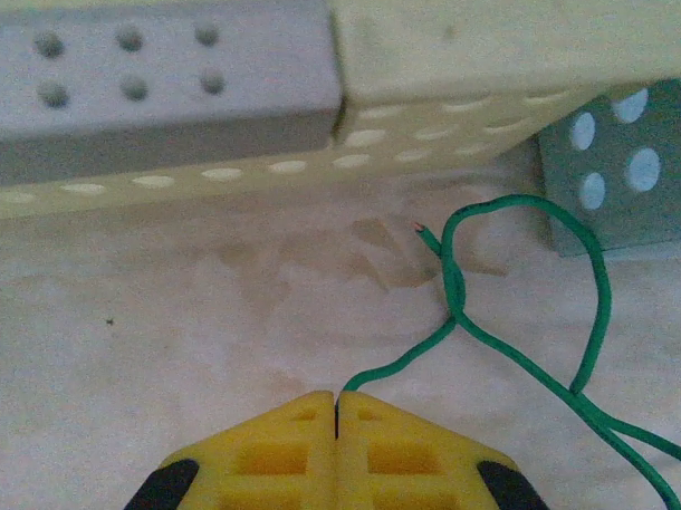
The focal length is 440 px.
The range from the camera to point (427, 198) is 124 millimeters.
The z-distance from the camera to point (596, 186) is 102 millimeters.
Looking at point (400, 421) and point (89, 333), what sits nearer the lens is point (400, 421).
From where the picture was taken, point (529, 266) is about 125 millimeters away.
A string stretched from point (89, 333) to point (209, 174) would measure 52 millimeters.
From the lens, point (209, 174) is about 96 millimeters away.
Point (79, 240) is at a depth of 112 millimeters.
